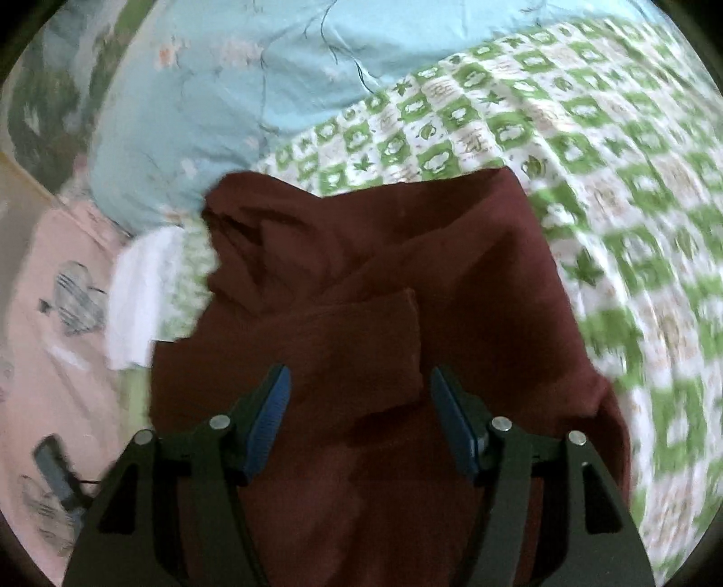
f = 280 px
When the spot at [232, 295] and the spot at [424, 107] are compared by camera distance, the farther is the spot at [232, 295].
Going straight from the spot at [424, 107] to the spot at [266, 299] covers 26 cm.
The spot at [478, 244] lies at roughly 15 cm from the camera.
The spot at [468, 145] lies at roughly 20 cm from the camera.
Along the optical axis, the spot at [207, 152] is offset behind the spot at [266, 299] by 12 cm.
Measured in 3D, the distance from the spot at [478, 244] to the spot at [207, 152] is 47 cm.
